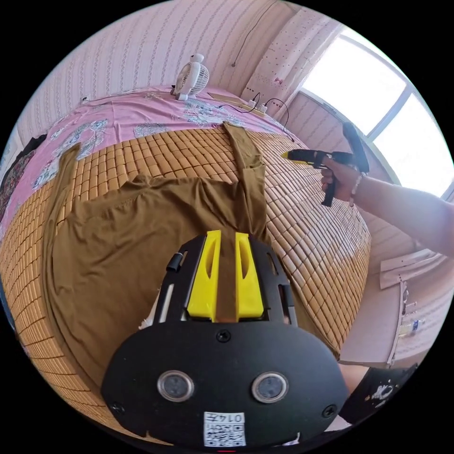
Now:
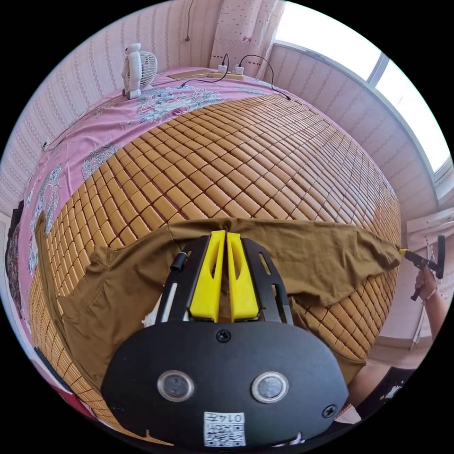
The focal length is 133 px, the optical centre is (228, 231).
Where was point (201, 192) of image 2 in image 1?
[224, 173]
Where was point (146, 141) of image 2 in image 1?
[192, 134]
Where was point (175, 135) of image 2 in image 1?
[212, 139]
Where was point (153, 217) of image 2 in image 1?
[192, 173]
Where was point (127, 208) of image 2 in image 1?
[174, 163]
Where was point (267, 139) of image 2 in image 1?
[268, 162]
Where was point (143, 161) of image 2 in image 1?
[189, 145]
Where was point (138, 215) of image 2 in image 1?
[181, 169]
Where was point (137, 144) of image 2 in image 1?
[185, 133]
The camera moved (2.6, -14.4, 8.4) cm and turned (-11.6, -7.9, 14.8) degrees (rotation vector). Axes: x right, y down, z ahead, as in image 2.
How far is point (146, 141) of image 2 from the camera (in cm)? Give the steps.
In image 1: (192, 134)
Lens distortion: too large to triangulate
Depth by eye ≈ 22.5 cm
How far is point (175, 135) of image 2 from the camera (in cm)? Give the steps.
In image 1: (212, 139)
Lens distortion: too large to triangulate
Depth by eye ≈ 23.5 cm
